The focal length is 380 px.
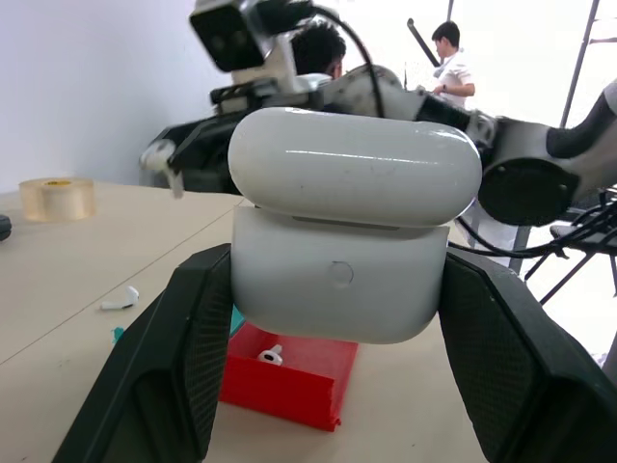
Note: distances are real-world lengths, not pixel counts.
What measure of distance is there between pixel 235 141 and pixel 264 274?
3.0 centimetres

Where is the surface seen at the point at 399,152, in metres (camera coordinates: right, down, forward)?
(0.019, -0.016, 0.077)

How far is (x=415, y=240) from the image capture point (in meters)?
0.08

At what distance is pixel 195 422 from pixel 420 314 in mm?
52

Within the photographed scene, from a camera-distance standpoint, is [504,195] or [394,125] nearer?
[394,125]

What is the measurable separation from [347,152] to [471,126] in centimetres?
26.9

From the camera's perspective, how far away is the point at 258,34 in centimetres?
24.2

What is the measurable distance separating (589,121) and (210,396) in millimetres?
335

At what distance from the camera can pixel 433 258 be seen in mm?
85

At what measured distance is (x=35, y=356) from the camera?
0.32m

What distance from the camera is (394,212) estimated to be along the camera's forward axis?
79mm

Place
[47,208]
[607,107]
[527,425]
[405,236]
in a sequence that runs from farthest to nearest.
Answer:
[47,208]
[607,107]
[405,236]
[527,425]

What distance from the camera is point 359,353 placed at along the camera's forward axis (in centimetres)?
33.3

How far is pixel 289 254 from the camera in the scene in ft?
0.28

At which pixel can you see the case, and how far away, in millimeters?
(338, 280), 85 millimeters

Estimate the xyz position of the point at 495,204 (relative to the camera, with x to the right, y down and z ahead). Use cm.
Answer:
(16.0, -2.4, 32.3)

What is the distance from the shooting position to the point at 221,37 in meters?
0.24

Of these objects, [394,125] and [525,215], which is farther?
[525,215]
